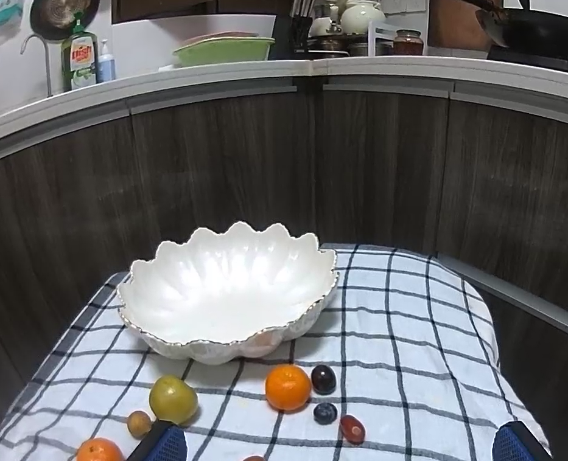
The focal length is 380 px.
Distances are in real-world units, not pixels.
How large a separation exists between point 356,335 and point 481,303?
0.643ft

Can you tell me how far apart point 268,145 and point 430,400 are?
69.3 centimetres

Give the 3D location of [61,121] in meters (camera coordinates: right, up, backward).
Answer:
(-0.413, 0.221, -0.588)

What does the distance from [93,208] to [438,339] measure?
2.123 ft

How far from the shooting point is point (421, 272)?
536 mm

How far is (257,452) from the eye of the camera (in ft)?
0.925

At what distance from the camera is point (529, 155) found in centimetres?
49.5

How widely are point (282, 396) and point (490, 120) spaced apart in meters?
0.532

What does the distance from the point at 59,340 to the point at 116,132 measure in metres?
0.401

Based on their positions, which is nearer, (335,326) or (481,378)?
(481,378)

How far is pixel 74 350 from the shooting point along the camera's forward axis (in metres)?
0.432

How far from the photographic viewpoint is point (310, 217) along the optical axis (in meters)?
1.014

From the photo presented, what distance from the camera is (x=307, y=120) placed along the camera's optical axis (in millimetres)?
916

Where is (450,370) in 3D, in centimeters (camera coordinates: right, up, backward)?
(17.1, -14.1, -33.8)

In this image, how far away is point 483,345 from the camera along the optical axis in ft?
1.228

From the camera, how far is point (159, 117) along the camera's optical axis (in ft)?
2.318

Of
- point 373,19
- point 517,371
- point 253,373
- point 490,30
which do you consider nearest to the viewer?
point 253,373

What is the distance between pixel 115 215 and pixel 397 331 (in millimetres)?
579

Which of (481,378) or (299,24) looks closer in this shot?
(481,378)

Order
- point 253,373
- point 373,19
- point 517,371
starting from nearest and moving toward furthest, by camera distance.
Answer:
point 253,373
point 517,371
point 373,19

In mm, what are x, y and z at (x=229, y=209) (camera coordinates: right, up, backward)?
(-125, 51, -864)

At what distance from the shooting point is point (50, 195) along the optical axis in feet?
2.012
